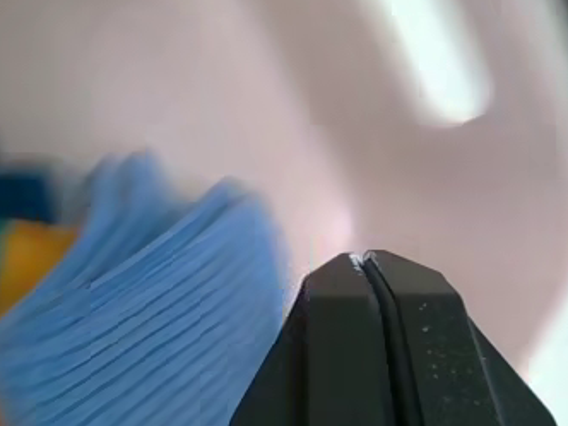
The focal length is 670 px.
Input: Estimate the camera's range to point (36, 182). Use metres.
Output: 0.162
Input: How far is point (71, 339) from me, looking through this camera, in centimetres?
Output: 12.9
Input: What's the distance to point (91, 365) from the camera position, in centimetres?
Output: 13.0
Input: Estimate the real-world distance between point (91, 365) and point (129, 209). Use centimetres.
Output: 3.5
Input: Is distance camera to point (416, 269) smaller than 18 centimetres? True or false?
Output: True.
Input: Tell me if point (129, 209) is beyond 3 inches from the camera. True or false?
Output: True.
